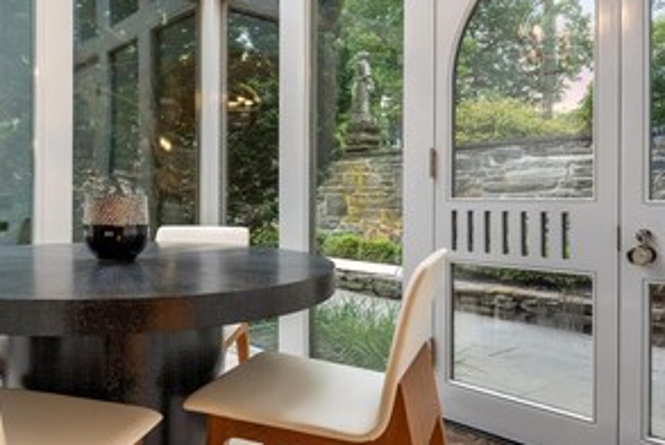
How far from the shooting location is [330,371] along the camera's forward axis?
67.9 inches

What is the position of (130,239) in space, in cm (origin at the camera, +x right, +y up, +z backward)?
(-63, -5, -179)

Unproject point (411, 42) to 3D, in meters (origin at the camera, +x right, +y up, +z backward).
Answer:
(0.34, 0.83, -2.84)

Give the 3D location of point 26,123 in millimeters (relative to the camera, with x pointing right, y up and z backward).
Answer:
(-1716, 552, -3125)

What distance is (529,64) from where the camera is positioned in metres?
2.55

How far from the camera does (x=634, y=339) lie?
2.30 m

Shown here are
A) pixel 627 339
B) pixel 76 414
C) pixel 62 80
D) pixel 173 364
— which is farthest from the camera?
pixel 62 80

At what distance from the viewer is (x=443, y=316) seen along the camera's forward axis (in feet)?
9.15

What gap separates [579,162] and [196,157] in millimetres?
2375

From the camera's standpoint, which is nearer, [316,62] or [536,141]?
[536,141]

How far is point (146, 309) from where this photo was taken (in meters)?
1.15

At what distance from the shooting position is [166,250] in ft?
6.87

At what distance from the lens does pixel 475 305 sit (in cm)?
274

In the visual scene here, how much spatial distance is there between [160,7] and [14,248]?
7.37ft

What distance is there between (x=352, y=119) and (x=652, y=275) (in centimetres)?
154

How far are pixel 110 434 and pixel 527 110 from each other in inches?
78.9

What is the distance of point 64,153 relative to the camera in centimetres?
323

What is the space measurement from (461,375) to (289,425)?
1.55 meters

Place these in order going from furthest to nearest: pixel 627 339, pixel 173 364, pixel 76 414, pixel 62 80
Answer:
pixel 62 80, pixel 627 339, pixel 173 364, pixel 76 414

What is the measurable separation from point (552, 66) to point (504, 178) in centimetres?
46

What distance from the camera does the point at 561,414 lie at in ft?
8.14

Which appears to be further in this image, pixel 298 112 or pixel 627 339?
pixel 298 112

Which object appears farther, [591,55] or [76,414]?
[591,55]
